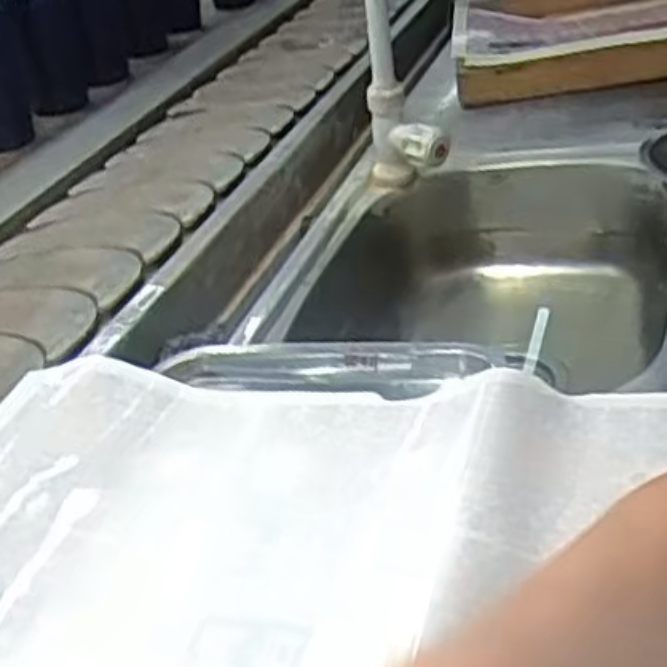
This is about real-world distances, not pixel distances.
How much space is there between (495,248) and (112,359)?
0.464 m

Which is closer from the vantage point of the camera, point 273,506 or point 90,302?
point 273,506

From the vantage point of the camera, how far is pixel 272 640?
0.481 meters

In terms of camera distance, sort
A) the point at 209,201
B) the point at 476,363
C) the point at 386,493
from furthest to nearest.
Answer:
1. the point at 209,201
2. the point at 476,363
3. the point at 386,493

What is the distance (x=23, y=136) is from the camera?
1.271 m

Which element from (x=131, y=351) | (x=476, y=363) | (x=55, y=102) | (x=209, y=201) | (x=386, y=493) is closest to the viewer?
(x=386, y=493)

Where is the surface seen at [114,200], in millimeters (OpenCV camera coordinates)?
(-224, -136, 1035)

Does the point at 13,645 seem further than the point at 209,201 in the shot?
No

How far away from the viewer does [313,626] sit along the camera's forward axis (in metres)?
0.481

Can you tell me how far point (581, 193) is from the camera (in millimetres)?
973

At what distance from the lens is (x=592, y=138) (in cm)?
101.9

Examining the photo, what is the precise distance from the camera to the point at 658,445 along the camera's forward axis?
1.820ft

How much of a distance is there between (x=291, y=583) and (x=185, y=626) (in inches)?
2.28

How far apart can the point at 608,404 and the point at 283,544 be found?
0.213m

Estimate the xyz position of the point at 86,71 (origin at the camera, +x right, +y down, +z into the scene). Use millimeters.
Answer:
(-340, -363, 1406)

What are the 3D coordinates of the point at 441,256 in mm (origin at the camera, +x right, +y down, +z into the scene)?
(111, -79, 1012)

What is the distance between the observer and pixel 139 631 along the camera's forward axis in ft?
1.660

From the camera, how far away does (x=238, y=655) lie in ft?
1.572

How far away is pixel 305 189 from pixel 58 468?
0.573 metres

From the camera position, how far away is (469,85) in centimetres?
116.5

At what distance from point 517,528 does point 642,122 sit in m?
0.653

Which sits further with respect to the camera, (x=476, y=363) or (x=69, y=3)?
(x=69, y=3)

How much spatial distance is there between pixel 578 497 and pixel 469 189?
1.769 ft
